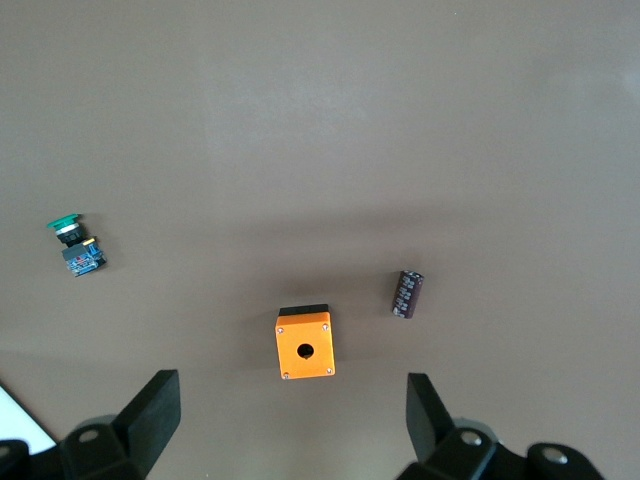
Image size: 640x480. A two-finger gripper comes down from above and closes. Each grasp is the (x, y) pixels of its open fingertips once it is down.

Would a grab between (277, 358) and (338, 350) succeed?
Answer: Yes

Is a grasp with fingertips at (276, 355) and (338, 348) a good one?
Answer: Yes

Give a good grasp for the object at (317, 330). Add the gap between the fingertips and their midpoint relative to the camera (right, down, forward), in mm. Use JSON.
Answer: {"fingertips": [[273, 343], [338, 336]], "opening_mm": 90, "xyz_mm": [-23, 137, 536]}

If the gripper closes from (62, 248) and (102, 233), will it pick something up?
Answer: Yes

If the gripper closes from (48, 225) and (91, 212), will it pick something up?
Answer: Yes

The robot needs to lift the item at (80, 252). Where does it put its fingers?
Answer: [[65, 212], [96, 272]]

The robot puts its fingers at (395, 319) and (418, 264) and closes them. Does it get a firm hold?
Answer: Yes

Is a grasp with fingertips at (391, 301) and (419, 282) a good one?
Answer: No

